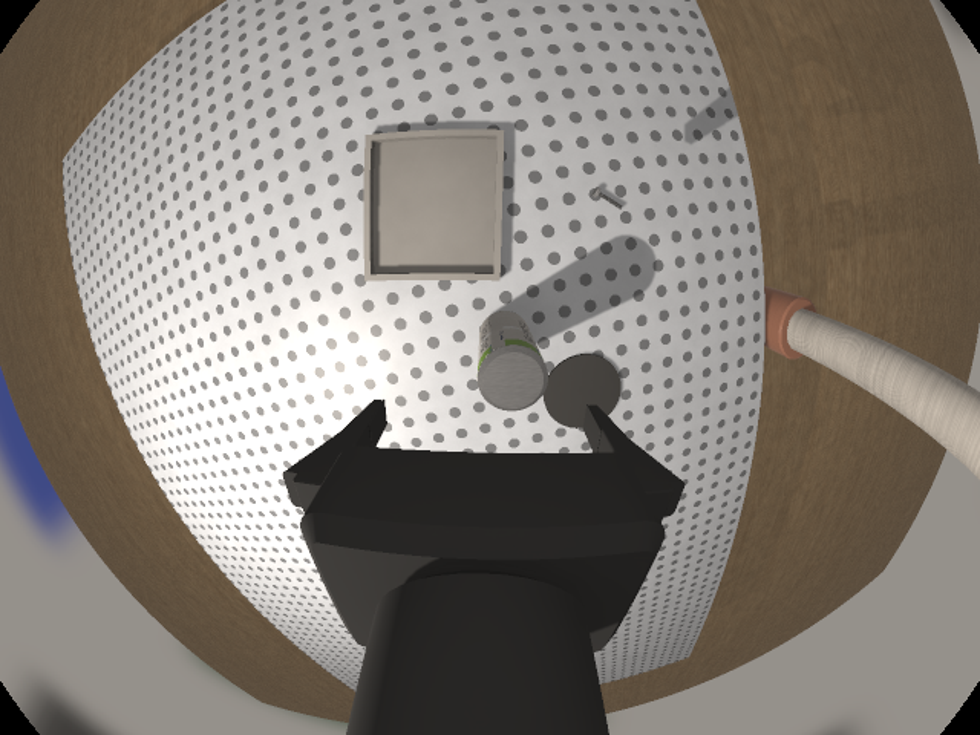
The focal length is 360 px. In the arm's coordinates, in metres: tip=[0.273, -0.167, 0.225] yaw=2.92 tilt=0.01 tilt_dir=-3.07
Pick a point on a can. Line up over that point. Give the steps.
Can: pixel (510, 363)
Spot straight below the gripper: (485, 310)
Gap right in the image ≈ 0.018 m
Gap up in the image ≈ -0.011 m
Image right, in the arm's axes = (cos(yaw), sin(yaw)) = (cos(2.92), sin(2.92)) = (-0.976, 0.220)
Image up, in the arm's axes = (-sin(yaw), cos(yaw)) = (-0.220, -0.976)
Move = gap right · image right + gap up · image up = 0.018 · (-0.976, 0.220) + (-0.011) · (-0.220, -0.976) = (-0.015, 0.015) m
New position = tip + move = (0.273, -0.167) + (-0.015, 0.015) = (0.258, -0.152) m
Distance to move = √((-0.015)² + 0.015²) = 0.021 m
Lined up to begin with (within 0.02 m)? 0.021 ≥ 0.02, so no
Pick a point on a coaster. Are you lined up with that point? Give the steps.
Coaster: pixel (581, 388)
Spot straight below the gripper: (485, 310)
Gap right in the image ≈ 0.113 m
Gap up in the image ≈ -0.086 m
Image right, in the arm's axes = (cos(yaw), sin(yaw)) = (cos(2.92), sin(2.92)) = (-0.976, 0.220)
Image up, in the arm's axes = (-sin(yaw), cos(yaw)) = (-0.220, -0.976)
Move = gap right · image right + gap up · image up = 0.113 · (-0.976, 0.220) + (-0.086) · (-0.220, -0.976) = (-0.091, 0.109) m
New position = tip + move = (0.273, -0.167) + (-0.091, 0.109) = (0.182, -0.058) m
Distance to move = √((-0.091)² + 0.109²) = 0.142 m
Lined up (within 0.02 m)? 0.142 ≥ 0.02, so no
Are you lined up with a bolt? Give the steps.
Bolt: pixel (597, 193)
Spot straight below the gripper: (485, 310)
Gap right in the image ≈ 0.111 m
Gap up in the image ≈ 0.131 m
Image right, in the arm's axes = (cos(yaw), sin(yaw)) = (cos(2.92), sin(2.92)) = (-0.976, 0.220)
Image up, in the arm's axes = (-sin(yaw), cos(yaw)) = (-0.220, -0.976)
Move = gap right · image right + gap up · image up = 0.111 · (-0.976, 0.220) + 0.131 · (-0.220, -0.976) = (-0.137, -0.103) m
New position = tip + move = (0.273, -0.167) + (-0.137, -0.103) = (0.136, -0.270) m
Distance to move = √((-0.137)² + (-0.103)²) = 0.171 m
Lined up (within 0.02 m)? 0.171 ≥ 0.02, so no
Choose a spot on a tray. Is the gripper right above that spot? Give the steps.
Tray: pixel (434, 205)
Spot straight below the gripper: (485, 310)
Gap right in the image ≈ -0.054 m
Gap up in the image ≈ 0.110 m
Image right, in the arm's axes = (cos(yaw), sin(yaw)) = (cos(2.92), sin(2.92)) = (-0.976, 0.220)
Image up, in the arm's axes = (-sin(yaw), cos(yaw)) = (-0.220, -0.976)
Move = gap right · image right + gap up · image up = -0.054 · (-0.976, 0.220) + 0.110 · (-0.220, -0.976) = (0.029, -0.119) m
New position = tip + move = (0.273, -0.167) + (0.029, -0.119) = (0.302, -0.286) m
Distance to move = √(0.029² + (-0.119)²) = 0.122 m
Lined up (within 0.02 m)? 0.122 ≥ 0.02, so no
